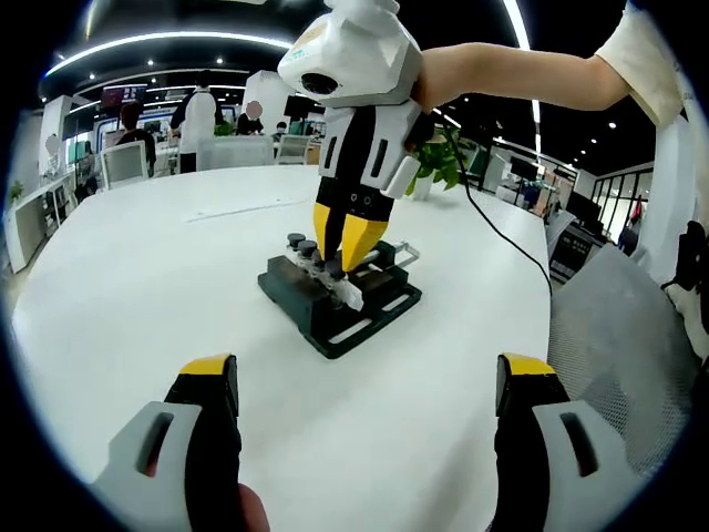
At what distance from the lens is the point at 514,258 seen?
1.649 ft

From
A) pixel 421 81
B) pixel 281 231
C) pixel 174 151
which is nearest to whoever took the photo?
pixel 421 81

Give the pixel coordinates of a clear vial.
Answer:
(351, 292)

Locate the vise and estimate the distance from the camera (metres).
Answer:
(366,321), 0.237 metres

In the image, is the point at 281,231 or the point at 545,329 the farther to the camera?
the point at 281,231

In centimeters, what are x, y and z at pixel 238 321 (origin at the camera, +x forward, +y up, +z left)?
(20.1, -6.2, 12.2)

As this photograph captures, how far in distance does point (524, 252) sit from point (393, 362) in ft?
1.843

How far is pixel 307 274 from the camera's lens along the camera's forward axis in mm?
216

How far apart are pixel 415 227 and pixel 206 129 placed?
196.9cm

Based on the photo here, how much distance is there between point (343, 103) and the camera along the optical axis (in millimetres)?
145

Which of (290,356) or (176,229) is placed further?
(176,229)

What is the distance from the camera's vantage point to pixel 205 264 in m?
0.270

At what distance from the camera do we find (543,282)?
413 millimetres

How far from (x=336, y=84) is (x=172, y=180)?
978 millimetres

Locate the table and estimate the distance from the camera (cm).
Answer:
(166,238), 30.6 cm

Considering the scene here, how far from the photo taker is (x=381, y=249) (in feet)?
0.959

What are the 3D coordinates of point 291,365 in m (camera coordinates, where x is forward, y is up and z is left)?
(0.174, -0.089, 0.059)

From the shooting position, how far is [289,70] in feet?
0.323

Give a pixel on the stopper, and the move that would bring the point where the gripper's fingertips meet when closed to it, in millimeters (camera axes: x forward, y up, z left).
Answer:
(334, 266), offset (74, 52, 27)

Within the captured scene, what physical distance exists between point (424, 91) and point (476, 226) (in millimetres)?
650

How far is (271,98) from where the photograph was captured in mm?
3562
